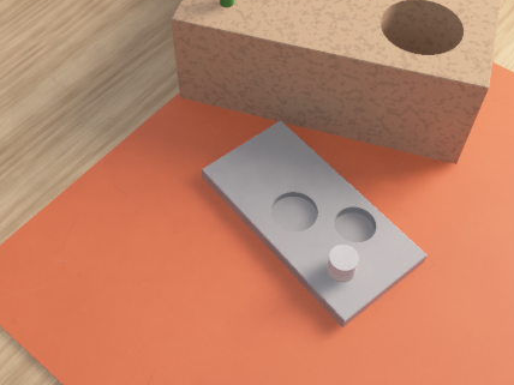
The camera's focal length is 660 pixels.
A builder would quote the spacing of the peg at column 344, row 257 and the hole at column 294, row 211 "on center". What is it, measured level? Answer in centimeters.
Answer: 4.3 centimetres.
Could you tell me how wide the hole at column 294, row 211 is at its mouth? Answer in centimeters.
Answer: 2.6 centimetres.
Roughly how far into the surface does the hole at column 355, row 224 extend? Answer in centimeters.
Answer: 0.6 centimetres.
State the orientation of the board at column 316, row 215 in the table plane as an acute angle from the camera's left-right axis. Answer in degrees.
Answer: 51°.
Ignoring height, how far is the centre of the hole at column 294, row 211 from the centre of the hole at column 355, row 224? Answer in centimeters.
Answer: 3.4 centimetres.
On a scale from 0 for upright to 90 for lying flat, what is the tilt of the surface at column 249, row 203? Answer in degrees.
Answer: 90°.
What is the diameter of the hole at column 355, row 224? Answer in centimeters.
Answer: 2.3 centimetres.
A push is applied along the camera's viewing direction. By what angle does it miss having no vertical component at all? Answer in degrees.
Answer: 56°.
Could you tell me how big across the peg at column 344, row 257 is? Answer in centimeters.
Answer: 1.5 centimetres.
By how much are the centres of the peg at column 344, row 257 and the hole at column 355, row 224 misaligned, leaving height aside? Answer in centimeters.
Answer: 3.0 centimetres.
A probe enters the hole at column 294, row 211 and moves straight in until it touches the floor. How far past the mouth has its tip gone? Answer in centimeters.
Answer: 0.5 centimetres.
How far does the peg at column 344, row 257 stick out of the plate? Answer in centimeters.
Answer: 1.3 centimetres.
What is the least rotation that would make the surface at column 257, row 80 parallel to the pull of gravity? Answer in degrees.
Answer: 0°.
